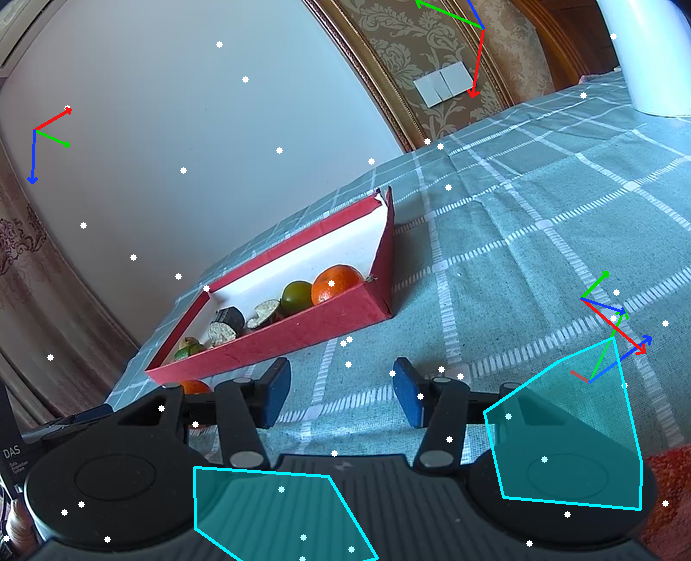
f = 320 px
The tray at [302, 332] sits 24.4 cm from the camera.
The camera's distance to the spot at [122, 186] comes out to 89.6 cm.
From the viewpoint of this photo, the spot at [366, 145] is 89.1 cm away.
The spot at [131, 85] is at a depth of 75.2 cm.
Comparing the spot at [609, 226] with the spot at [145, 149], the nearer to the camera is the spot at [609, 226].
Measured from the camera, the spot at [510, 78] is 78.6 cm away.
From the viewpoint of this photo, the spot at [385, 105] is 77.2 cm away.
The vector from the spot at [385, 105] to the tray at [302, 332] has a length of 76.2 cm.
